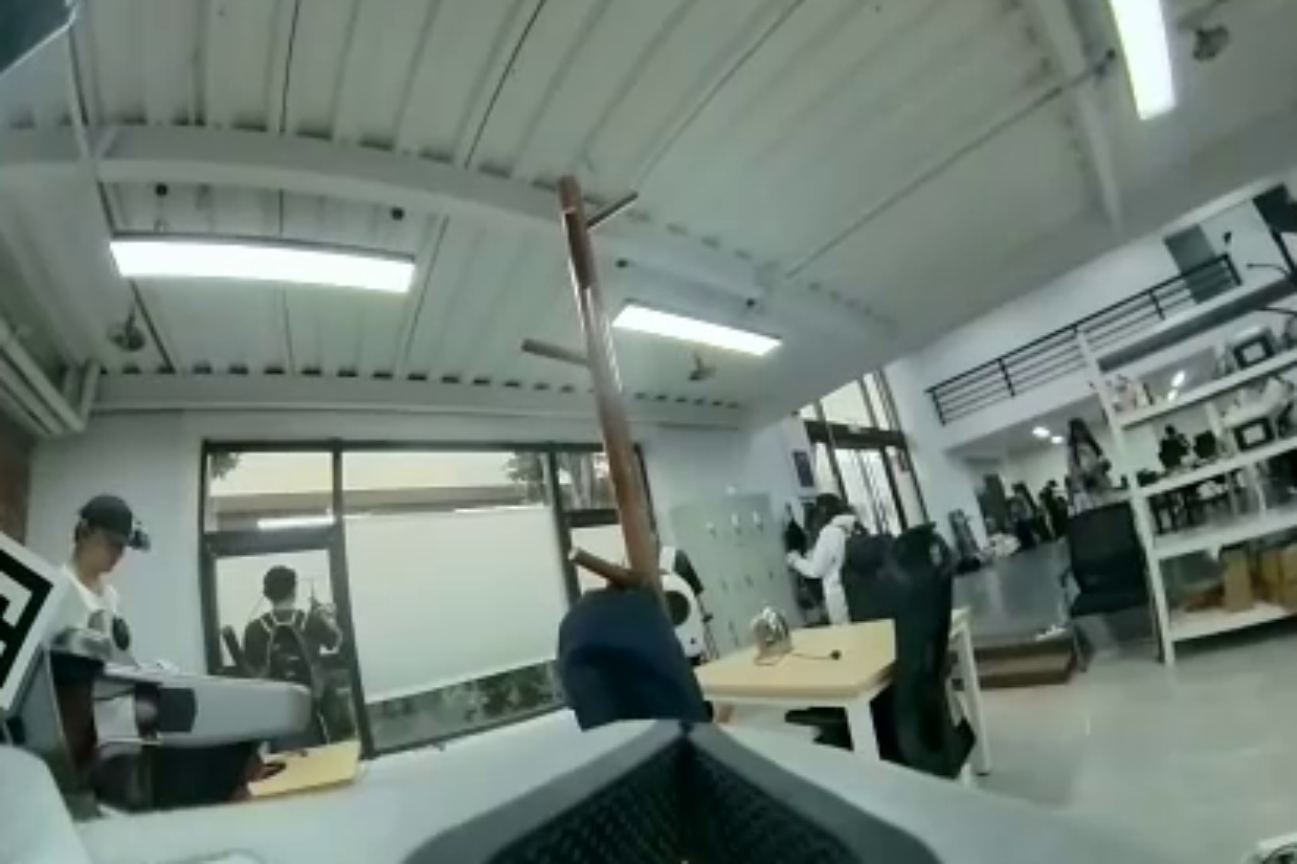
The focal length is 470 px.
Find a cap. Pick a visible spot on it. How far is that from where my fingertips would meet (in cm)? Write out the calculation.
Where the fingertips would meet: at (669, 711), depth ≈ 10.7 cm
Cap: at (626, 658), depth ≈ 40.8 cm
Forward = object depth − fingertip depth = 40.8 − 10.7 = 30.1 cm
Right of the fingertips ≈ -5.8 cm
Down from the fingertips ≈ 9.9 cm
Total distance = √(forward² + right² + down²) = √(30.1² + (-5.8)² + 9.9²) = 32.2 cm
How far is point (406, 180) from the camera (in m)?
1.420
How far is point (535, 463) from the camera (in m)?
3.844
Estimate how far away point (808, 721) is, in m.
1.421
